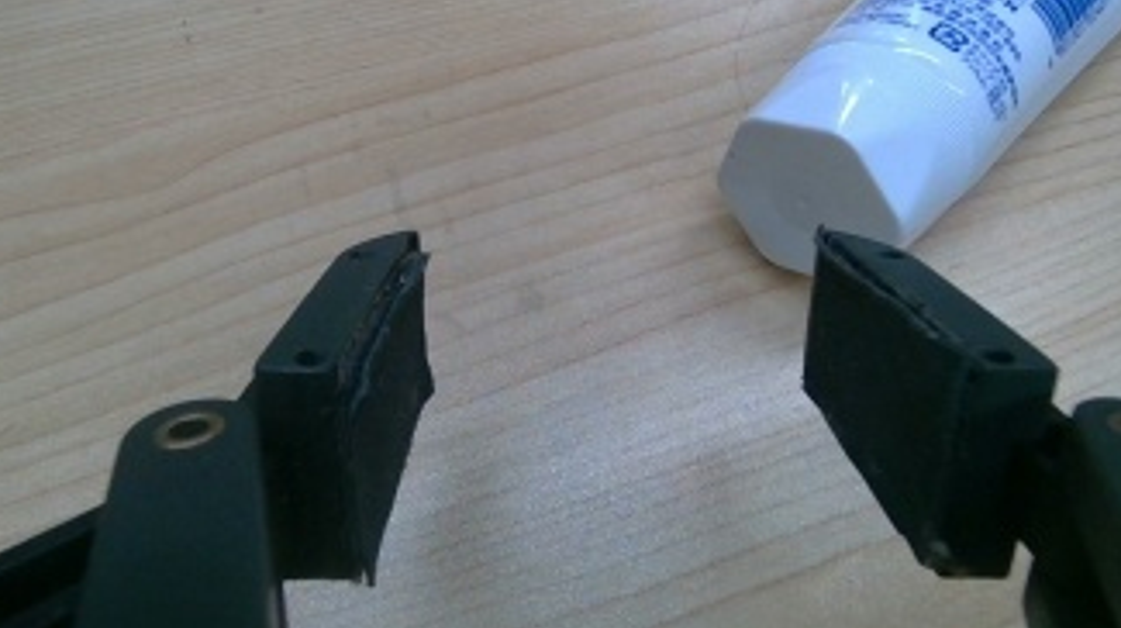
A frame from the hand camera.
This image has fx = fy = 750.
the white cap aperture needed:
1.8 inches
